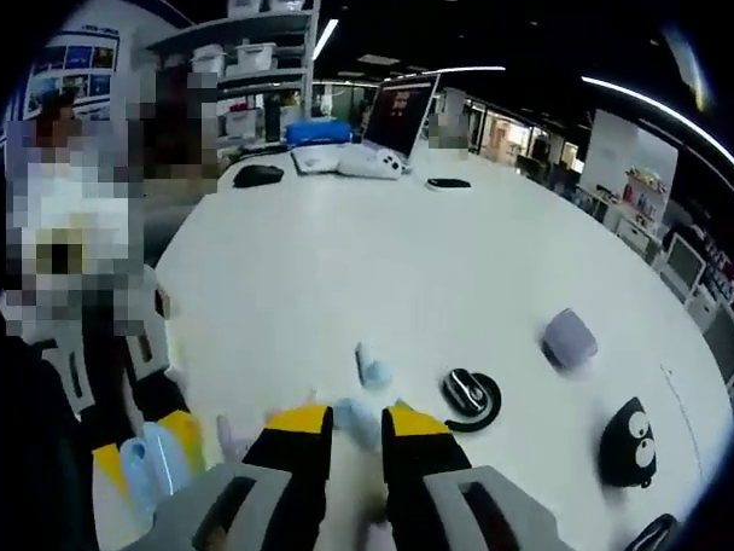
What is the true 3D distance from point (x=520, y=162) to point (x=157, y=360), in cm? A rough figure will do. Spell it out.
five hundred seventy centimetres
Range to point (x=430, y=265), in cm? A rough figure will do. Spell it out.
twenty-five centimetres
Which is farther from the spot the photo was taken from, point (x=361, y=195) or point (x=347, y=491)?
point (x=361, y=195)
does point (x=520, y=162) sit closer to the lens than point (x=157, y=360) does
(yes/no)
no
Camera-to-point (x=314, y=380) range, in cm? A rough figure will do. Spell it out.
fourteen centimetres
